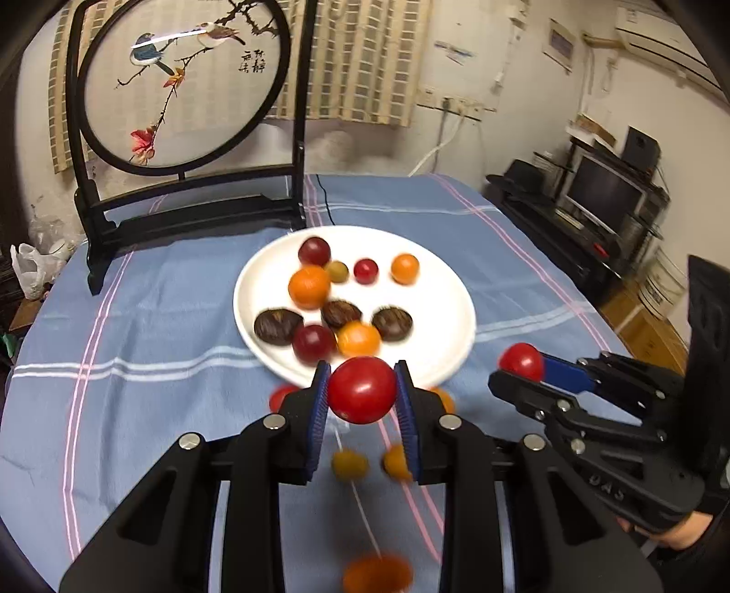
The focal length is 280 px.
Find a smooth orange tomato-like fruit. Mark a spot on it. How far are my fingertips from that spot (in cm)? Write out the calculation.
Where the fingertips would meet: pixel (360, 373), depth: about 13.1 cm
Smooth orange tomato-like fruit: pixel (358, 338), depth: about 23.9 cm
Ahead = object depth - fingertip depth = 23.9 - 13.1 = 10.8 cm
Right of the fingertips: about -0.1 cm
Down from the fingertips: about -0.2 cm
Total distance = sqrt(ahead^2 + right^2 + down^2) = sqrt(10.8^2 + (-0.1)^2 + (-0.2)^2) = 10.8 cm
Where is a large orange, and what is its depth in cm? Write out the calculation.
Pixel: (308, 285)
Opposite edges: (290, 280), (328, 293)
Size in the image = sqrt((328 - 290)^2 + (293 - 280)^2) = 40 px
Actual size: about 4.2 cm
Distance = focal length * actual size / size in the image = 280 * 4.2 / 40 = 29.4 cm
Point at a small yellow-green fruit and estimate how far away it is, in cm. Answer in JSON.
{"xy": [348, 464], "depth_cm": 17.7}
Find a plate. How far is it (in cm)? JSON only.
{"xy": [439, 305], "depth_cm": 32.7}
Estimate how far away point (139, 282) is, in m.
0.297
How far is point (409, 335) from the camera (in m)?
0.292
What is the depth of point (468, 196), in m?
0.612
